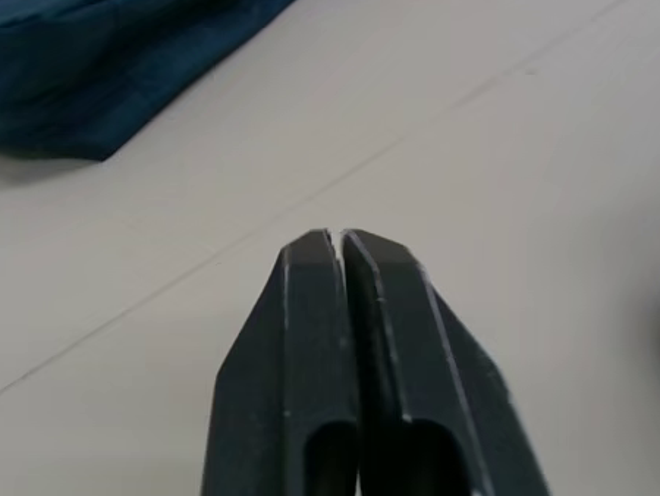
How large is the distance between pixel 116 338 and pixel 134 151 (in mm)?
136

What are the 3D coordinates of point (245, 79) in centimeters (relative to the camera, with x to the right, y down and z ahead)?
(-5.1, -10.1, 35.5)

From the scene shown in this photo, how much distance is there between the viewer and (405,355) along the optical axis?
2.50 inches

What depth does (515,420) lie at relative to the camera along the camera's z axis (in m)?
0.062

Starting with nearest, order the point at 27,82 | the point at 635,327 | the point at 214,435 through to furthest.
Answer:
the point at 214,435 → the point at 635,327 → the point at 27,82

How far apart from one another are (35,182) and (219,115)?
4.17 inches

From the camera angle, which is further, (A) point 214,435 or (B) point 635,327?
(B) point 635,327

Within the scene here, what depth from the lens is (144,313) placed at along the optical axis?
22.0 cm

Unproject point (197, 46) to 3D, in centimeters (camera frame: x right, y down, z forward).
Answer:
(-7.6, -11.5, 33.6)

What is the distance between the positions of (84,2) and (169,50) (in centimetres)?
5.7

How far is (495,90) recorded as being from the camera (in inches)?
11.95

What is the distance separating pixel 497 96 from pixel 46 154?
0.815 ft

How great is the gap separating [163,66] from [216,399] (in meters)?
0.298

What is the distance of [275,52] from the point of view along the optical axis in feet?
1.232

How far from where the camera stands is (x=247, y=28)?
1.191ft

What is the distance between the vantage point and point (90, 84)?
0.303m

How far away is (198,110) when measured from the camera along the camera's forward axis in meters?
0.336

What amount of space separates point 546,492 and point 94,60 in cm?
30.0

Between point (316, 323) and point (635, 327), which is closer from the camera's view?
point (316, 323)

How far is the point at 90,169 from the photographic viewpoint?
309 mm

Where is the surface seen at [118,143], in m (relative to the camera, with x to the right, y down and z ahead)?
(-0.113, -0.056, 0.309)

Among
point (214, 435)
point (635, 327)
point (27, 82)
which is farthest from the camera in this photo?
point (27, 82)
